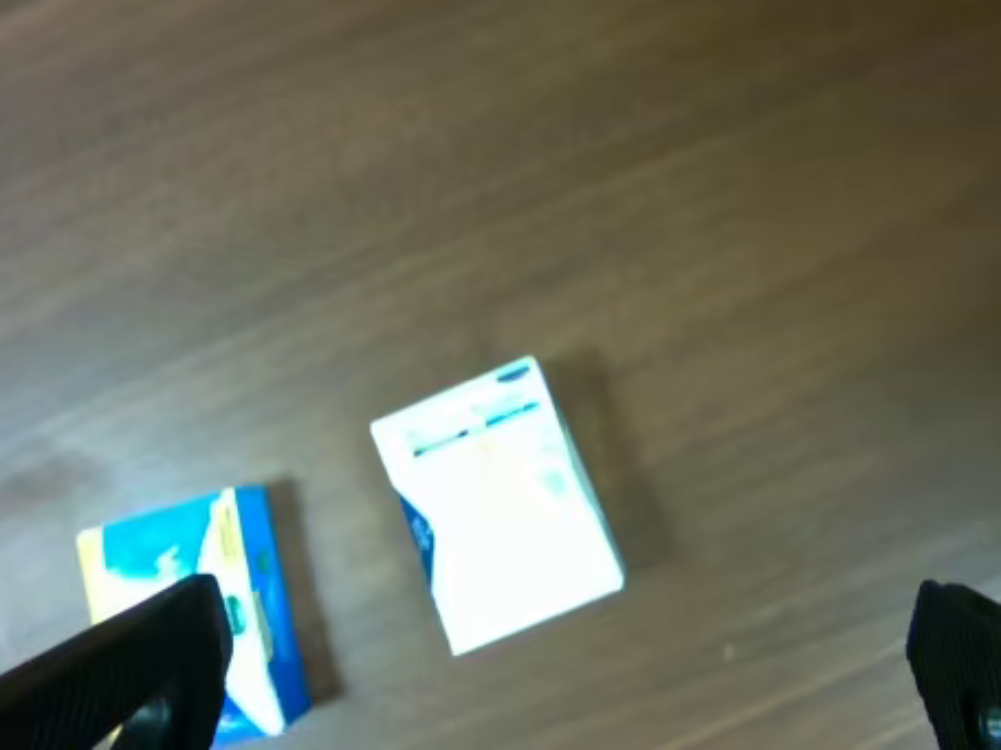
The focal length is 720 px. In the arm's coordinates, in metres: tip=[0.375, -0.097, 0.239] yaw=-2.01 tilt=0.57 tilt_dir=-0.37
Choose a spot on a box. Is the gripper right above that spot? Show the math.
Box: at (509, 528)
Where the gripper would land: (613, 494)
Error right in the picture ≈ -0.045 m
Error up in the picture ≈ -0.013 m
Picture right, in the arm's axes = (cos(yaw), sin(yaw)) = (cos(-2.01), sin(-2.01)) = (-0.425, -0.905)
Picture up, in the arm's axes = (-sin(yaw), cos(yaw)) = (0.905, -0.425)
Move = error right × picture right + error up × picture up = -0.045 × (-0.425, -0.905) + (-0.013) × (0.905, -0.425) = (0.007, 0.046) m
Goal = tip + move = (0.375, -0.097) + (0.007, 0.046) = (0.382, -0.051) m
Length of the move = √(0.007² + 0.046²) = 0.047 m
Lined up (within 0.02 m)? 0.047 ≥ 0.02, so no
